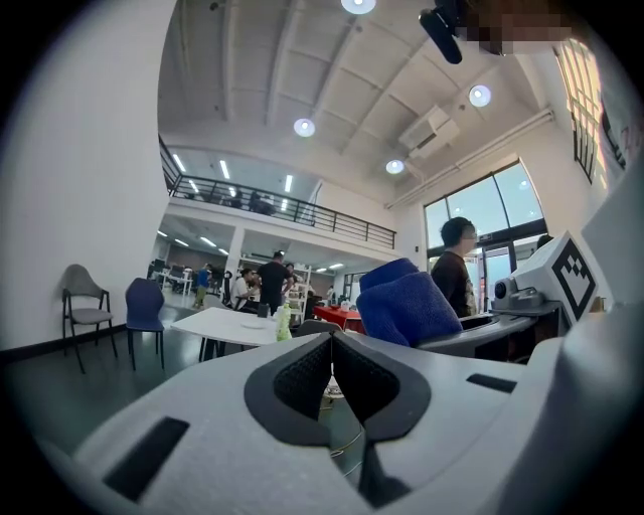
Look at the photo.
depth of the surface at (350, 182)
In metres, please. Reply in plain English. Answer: Estimated at 5.27 m.
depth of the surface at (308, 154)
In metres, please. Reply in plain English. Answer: Estimated at 4.71 m.
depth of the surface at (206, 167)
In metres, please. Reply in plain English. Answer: Estimated at 5.18 m.
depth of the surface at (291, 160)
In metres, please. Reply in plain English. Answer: Estimated at 4.52 m.
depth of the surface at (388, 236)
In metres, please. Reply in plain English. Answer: Estimated at 5.59 m.
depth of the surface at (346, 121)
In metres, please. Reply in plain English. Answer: Estimated at 3.80 m.
